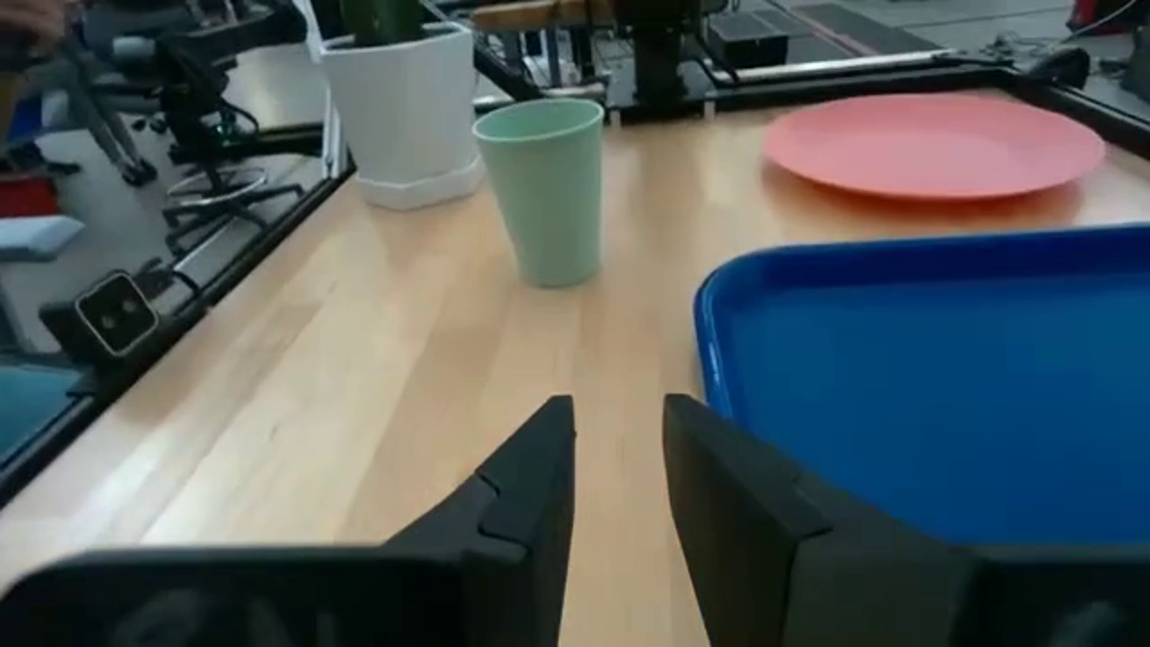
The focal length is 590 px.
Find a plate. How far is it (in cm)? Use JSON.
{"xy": [920, 146], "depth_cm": 51.6}
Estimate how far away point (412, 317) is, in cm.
38.7
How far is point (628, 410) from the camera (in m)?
0.290
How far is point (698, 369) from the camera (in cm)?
30.9
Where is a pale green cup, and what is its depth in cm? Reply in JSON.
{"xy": [545, 212], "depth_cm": 35.6}
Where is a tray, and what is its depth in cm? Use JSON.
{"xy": [928, 362], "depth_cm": 29.0}
